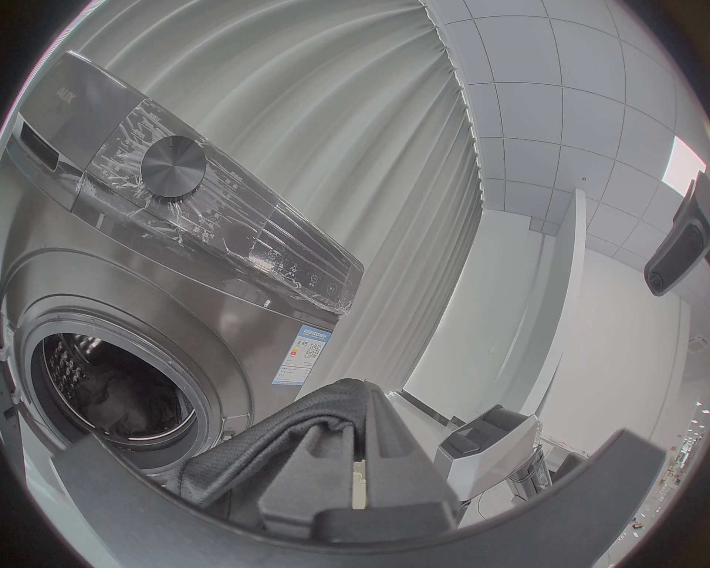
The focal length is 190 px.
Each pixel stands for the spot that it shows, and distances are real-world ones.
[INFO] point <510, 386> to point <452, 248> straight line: 1.72 meters
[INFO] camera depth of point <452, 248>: 1.77 meters
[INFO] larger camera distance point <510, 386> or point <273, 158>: point <510, 386>
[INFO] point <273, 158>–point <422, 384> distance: 2.59 meters
